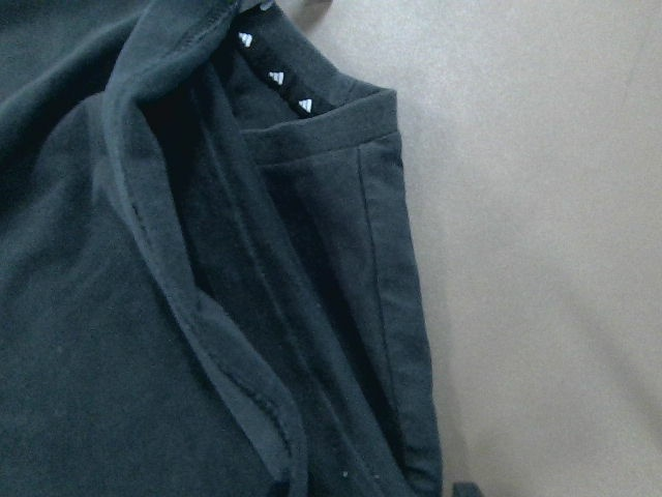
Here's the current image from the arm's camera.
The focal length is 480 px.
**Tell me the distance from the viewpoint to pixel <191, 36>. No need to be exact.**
Its depth is about 0.18 m.

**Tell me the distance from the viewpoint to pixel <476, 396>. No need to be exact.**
Its depth is about 0.16 m.

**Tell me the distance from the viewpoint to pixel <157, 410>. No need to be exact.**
Its depth is about 0.17 m.

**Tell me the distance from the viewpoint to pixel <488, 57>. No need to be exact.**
Its depth is about 0.19 m.

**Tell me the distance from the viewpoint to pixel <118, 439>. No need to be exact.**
Its depth is about 0.16 m.

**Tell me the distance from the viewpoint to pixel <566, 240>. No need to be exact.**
Its depth is about 0.17 m.

